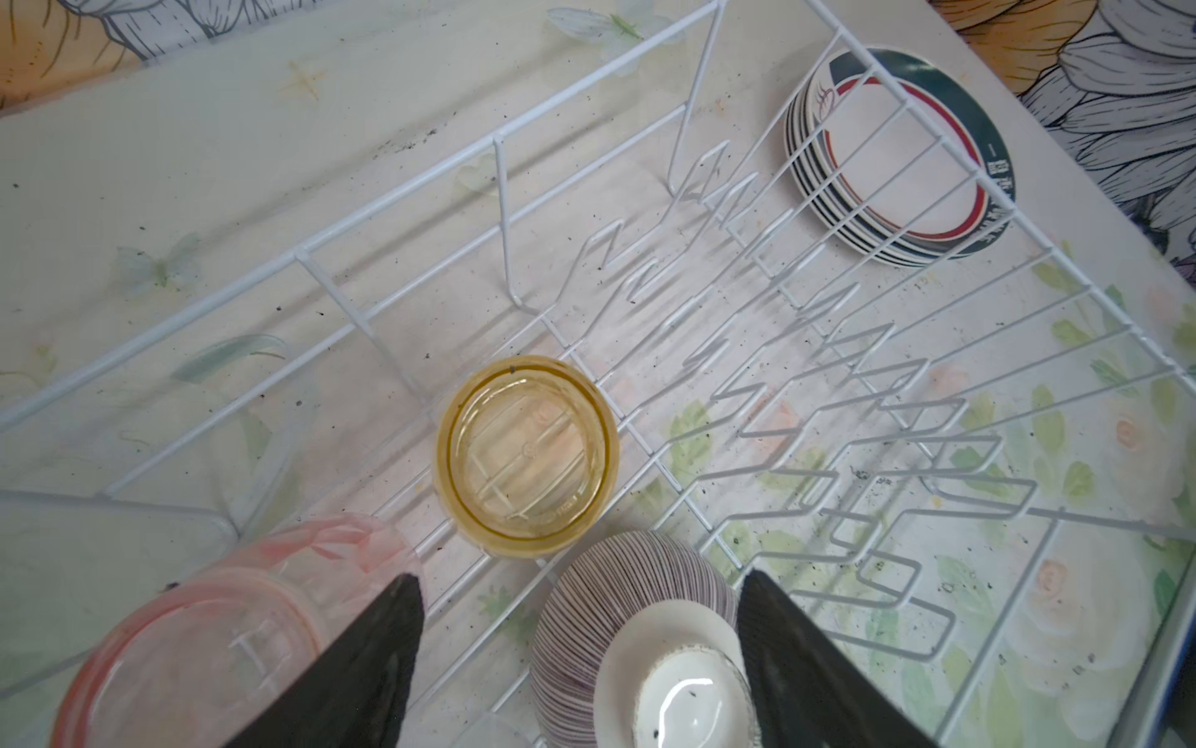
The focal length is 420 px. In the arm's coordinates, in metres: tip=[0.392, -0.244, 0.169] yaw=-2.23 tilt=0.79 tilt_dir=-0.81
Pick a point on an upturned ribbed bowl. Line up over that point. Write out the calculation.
Upturned ribbed bowl: pixel (637, 583)
Spot straight below the gripper: (537, 544)
Offset right in the picture ~ 0.041 m
Offset up in the picture ~ -0.012 m
Picture right, in the arm's axes = (cos(yaw), sin(yaw)) = (cos(-2.23), sin(-2.23)) = (-0.612, -0.790)
Picture up, in the arm's axes = (-sin(yaw), cos(yaw)) = (0.790, -0.612)
Move = offset right * picture right + offset up * picture up = 0.041 * (-0.612, -0.790) + (-0.012) * (0.790, -0.612) = (-0.035, -0.025) m
Target = tip + move = (0.392, -0.244) + (-0.035, -0.025) = (0.357, -0.269) m
Length of the move = sqrt((-0.035)**2 + (-0.025)**2) = 0.043 m
Lined up already (within 0.02 m)? 0.043 >= 0.02, so no
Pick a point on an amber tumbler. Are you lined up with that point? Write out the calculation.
Amber tumbler: pixel (527, 457)
Spot straight below the gripper: (537, 544)
Offset right in the picture ~ -0.007 m
Offset up in the picture ~ 0.045 m
Picture right, in the arm's axes = (cos(yaw), sin(yaw)) = (cos(-2.23), sin(-2.23)) = (-0.612, -0.790)
Picture up, in the arm's axes = (-sin(yaw), cos(yaw)) = (0.790, -0.612)
Move = offset right * picture right + offset up * picture up = -0.007 * (-0.612, -0.790) + 0.045 * (0.790, -0.612) = (0.040, -0.022) m
Target = tip + move = (0.392, -0.244) + (0.040, -0.022) = (0.432, -0.266) m
Length of the move = sqrt(0.040**2 + (-0.022)**2) = 0.046 m
Lined up (within 0.02 m)? 0.046 >= 0.02, so no
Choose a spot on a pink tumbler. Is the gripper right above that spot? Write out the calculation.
Pink tumbler: pixel (213, 641)
Spot straight below the gripper: (537, 544)
Offset right in the picture ~ -0.094 m
Offset up in the picture ~ -0.014 m
Picture right, in the arm's axes = (cos(yaw), sin(yaw)) = (cos(-2.23), sin(-2.23)) = (-0.612, -0.790)
Picture up, in the arm's axes = (-sin(yaw), cos(yaw)) = (0.790, -0.612)
Move = offset right * picture right + offset up * picture up = -0.094 * (-0.612, -0.790) + (-0.014) * (0.790, -0.612) = (0.046, 0.083) m
Target = tip + move = (0.392, -0.244) + (0.046, 0.083) = (0.438, -0.161) m
Length of the move = sqrt(0.046**2 + 0.083**2) = 0.095 m
Lined up (within 0.02 m)? 0.095 >= 0.02, so no
